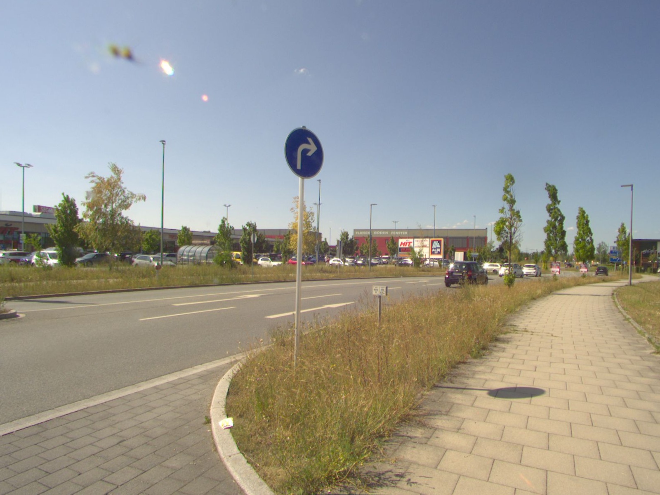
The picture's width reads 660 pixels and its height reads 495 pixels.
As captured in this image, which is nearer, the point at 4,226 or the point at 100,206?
the point at 100,206

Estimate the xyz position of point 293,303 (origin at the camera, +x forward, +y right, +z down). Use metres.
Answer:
(13.09, -1.16, 1.75)

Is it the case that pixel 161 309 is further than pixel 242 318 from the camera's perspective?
Yes

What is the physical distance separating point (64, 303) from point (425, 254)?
159 ft

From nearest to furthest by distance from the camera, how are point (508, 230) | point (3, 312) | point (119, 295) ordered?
point (3, 312), point (119, 295), point (508, 230)

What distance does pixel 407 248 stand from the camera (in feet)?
205

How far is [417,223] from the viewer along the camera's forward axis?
55393 mm

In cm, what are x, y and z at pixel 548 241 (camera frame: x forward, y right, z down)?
(2975, 1625, -42)

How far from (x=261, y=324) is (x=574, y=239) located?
124 ft

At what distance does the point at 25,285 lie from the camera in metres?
15.2

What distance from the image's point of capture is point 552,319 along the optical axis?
10525 millimetres

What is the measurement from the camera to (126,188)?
968 inches

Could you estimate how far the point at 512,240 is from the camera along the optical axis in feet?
64.8

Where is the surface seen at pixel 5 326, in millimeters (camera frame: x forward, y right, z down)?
(8003, -6293, 1481)

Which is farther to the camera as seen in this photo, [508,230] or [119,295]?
[508,230]

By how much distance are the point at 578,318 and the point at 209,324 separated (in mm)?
9422

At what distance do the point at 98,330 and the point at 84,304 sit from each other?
448 cm

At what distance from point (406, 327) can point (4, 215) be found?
69.5 m

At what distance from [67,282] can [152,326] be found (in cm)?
1079

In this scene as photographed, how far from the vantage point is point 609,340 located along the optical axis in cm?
746

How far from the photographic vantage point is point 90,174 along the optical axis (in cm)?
2490

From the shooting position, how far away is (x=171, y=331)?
810cm

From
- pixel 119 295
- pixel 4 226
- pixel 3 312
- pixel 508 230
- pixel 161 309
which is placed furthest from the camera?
pixel 4 226
